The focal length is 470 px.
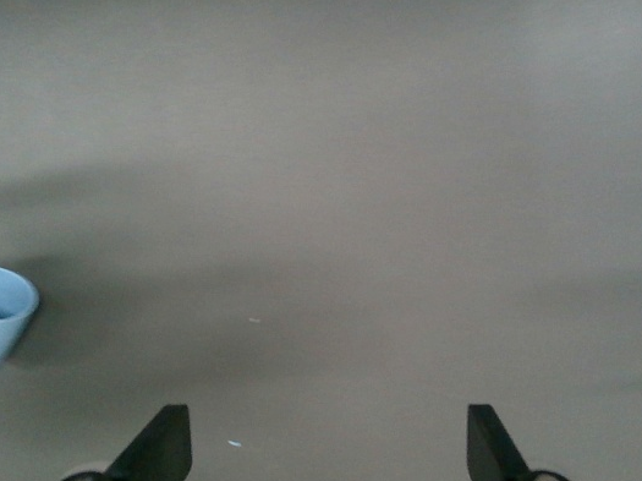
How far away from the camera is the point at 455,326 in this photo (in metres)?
0.448

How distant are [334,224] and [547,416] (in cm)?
28.9

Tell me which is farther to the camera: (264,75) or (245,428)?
(245,428)

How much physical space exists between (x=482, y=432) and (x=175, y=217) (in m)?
0.390

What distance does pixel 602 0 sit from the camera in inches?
14.46

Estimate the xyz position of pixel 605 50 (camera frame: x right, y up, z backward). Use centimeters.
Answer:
(23.3, 15.6, -37.5)

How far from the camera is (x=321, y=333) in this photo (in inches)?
18.47

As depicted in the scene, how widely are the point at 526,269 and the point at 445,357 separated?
0.116m

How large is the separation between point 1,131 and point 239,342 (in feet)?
0.985

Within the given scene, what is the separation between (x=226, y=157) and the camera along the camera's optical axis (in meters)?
0.441

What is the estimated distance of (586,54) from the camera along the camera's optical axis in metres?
0.378

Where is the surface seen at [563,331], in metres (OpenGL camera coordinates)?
(0.231, -0.086, -0.434)

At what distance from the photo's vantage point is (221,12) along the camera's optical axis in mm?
412

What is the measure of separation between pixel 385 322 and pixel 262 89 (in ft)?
0.798

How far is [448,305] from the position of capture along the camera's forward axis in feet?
1.457

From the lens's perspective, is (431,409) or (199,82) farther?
(431,409)

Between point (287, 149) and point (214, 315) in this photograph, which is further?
point (214, 315)

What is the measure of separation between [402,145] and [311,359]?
0.228 m

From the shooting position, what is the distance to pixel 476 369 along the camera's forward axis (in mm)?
455

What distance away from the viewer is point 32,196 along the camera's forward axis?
18.80 inches

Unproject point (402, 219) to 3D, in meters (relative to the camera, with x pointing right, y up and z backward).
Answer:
(0.075, 0.019, -0.431)
